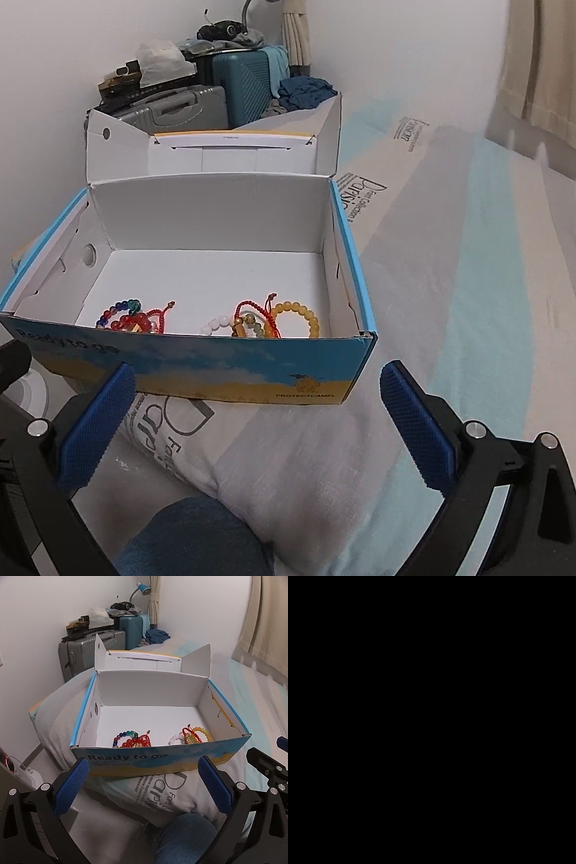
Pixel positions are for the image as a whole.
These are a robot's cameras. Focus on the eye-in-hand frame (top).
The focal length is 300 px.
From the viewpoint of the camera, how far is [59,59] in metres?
0.523

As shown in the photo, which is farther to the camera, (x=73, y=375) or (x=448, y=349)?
(x=448, y=349)

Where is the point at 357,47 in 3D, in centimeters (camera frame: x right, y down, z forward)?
(32.1, -100.4, 96.4)

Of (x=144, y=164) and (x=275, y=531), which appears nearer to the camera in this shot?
(x=275, y=531)

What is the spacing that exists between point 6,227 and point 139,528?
98.4 centimetres

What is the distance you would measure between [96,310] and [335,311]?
11.92 inches

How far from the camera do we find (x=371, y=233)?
47.7 centimetres

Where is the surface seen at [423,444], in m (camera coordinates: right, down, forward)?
(0.041, 0.046, 0.075)

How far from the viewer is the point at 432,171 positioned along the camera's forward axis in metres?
0.704

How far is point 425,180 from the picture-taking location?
25.98 inches

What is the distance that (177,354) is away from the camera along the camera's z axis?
0.211m

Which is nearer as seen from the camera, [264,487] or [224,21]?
[264,487]

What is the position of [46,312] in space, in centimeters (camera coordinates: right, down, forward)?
(-27.7, 3.1, 26.8)

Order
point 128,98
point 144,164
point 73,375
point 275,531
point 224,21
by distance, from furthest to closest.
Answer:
point 224,21 > point 128,98 > point 144,164 > point 73,375 > point 275,531

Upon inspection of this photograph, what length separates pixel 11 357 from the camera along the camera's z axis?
9.6 centimetres

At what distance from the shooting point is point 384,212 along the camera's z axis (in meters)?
0.534

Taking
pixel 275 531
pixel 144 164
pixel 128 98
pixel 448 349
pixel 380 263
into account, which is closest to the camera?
pixel 275 531

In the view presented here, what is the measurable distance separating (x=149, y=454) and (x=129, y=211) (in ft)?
1.043

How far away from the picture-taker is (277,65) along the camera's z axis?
986 mm

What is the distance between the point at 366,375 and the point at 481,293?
0.795ft

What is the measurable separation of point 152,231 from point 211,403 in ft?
0.856

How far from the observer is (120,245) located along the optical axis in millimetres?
416

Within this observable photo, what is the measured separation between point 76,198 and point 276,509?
42.3 cm
